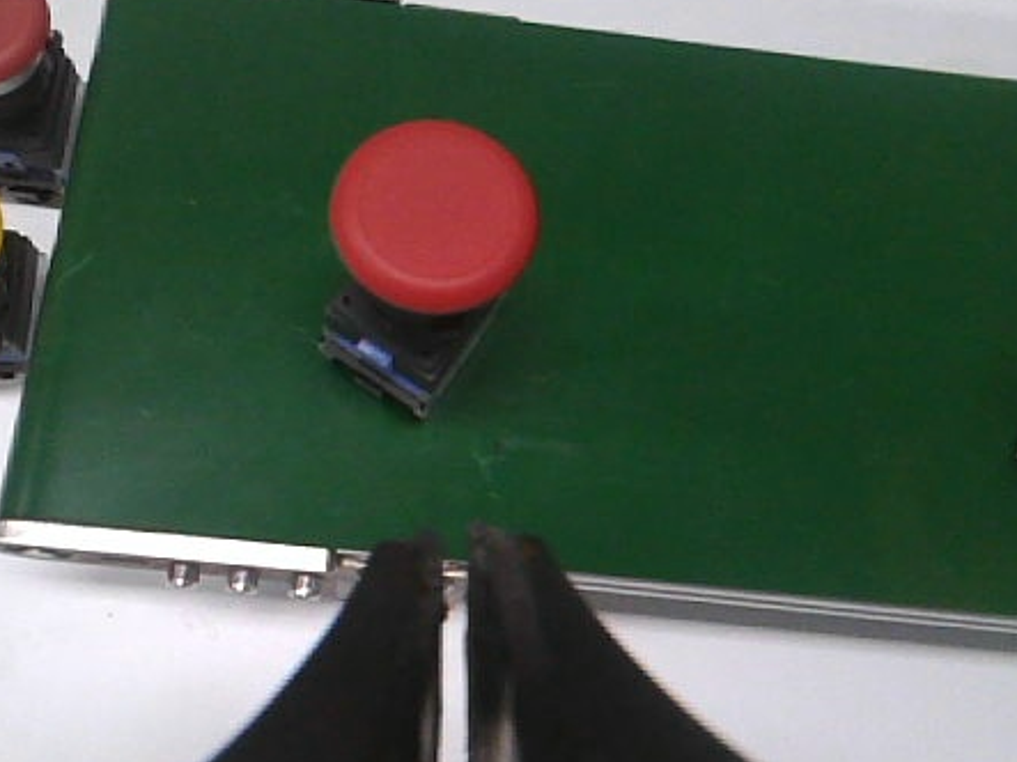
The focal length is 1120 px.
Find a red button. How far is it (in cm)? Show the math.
Pixel: (432, 212)
Edge pixels: (331, 216), (538, 216)
Apparent span = 538 − 331 = 207 px
True span ≈ 3.9 cm
Depth = focal length × true span ÷ apparent span = 1120 × 3.9 ÷ 207 = 21.1 cm
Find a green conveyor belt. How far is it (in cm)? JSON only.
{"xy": [754, 372], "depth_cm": 28.2}
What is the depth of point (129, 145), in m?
0.285
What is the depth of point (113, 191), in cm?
28.1
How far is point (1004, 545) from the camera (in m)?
0.274
